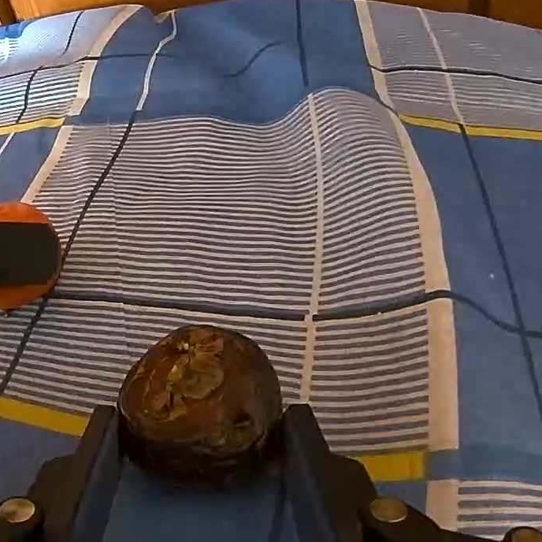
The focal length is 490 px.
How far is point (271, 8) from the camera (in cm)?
27.2
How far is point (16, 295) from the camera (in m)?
0.161
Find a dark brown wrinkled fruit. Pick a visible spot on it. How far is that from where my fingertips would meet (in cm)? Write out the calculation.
Where the fingertips would meet: at (204, 421), depth ≈ 12.9 cm
Dark brown wrinkled fruit: at (200, 401), depth ≈ 11.1 cm
Ahead = object depth - fingertip depth = 11.1 - 12.9 = -1.8 cm
Right of the fingertips ≈ -0.1 cm
Down from the fingertips ≈ -1.0 cm
Distance = √(ahead² + right² + down²) = √((-1.8)² + (-0.1)² + (-1.0)²) = 2.1 cm
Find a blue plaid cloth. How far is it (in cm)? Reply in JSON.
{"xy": [541, 276], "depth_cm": 13.7}
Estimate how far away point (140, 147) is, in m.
0.219
